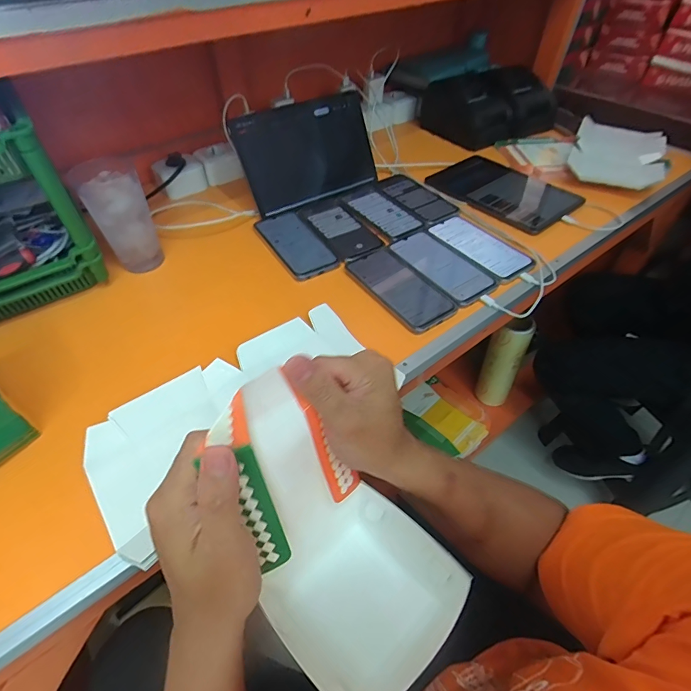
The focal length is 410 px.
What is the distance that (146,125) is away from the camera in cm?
76.5

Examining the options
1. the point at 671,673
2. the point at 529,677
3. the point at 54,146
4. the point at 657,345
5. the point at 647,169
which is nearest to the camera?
the point at 671,673

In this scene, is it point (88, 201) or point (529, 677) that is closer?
point (529, 677)

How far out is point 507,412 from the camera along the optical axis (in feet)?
4.00

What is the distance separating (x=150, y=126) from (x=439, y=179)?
55.5cm

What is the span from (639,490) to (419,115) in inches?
45.30

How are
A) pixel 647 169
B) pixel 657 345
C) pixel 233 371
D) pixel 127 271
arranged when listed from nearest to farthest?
1. pixel 233 371
2. pixel 127 271
3. pixel 647 169
4. pixel 657 345

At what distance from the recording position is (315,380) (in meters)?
0.26

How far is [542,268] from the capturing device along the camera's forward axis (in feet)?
2.00

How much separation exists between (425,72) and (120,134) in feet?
2.04

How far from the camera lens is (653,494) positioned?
3.684 feet

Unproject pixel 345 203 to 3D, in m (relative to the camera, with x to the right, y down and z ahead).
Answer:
(0.001, -0.252, 0.722)

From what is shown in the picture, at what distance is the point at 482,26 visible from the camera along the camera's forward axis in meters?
0.74

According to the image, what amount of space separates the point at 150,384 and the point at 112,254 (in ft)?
0.77

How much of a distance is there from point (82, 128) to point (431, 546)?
840mm

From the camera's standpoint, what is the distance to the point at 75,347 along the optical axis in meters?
0.52

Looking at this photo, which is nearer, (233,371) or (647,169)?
(233,371)

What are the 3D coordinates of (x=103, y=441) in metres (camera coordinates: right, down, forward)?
(-0.250, 0.100, 0.421)

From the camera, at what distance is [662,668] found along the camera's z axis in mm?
223

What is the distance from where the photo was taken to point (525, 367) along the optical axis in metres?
1.23

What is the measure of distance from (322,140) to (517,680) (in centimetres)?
76.0

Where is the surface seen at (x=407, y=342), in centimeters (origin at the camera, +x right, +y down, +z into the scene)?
(8.0, -0.4, 52.7)
